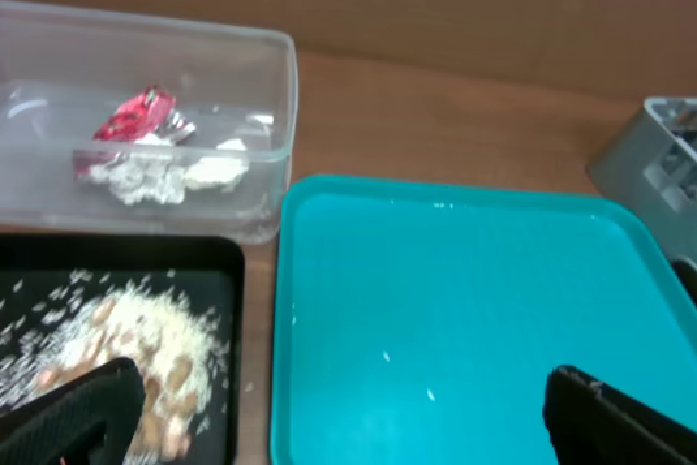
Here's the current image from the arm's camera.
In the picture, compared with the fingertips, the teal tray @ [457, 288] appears higher.
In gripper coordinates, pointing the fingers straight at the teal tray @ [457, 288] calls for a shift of 10.6cm right and 15.3cm down.
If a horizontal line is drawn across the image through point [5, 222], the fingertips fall below it.
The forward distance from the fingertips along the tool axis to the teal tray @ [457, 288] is 26.8cm.
